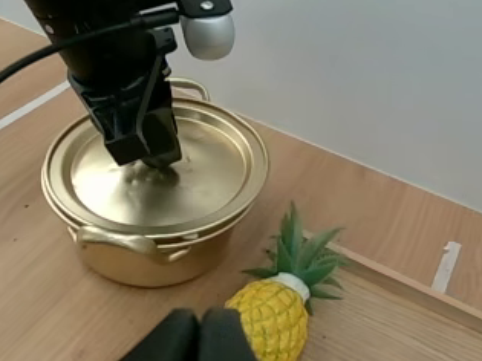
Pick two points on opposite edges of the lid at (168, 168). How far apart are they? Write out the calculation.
Actual span ≈ 17.2 cm
Opposite edges: (46, 194), (265, 149)
Span in pixels = √((265 - 46)² + (194 - 149)²) = 224 px
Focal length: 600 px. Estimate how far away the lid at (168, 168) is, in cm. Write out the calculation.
Depth = focal length × actual span / span in pixels = 600 × 17.2 / 224 = 46.1 cm
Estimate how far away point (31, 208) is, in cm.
51.2
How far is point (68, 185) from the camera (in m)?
0.44
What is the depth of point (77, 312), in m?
0.44
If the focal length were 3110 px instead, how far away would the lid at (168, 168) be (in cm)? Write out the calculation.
Depth = focal length × actual span / span in pixels = 3110 × 17.2 / 224 = 238.8 cm
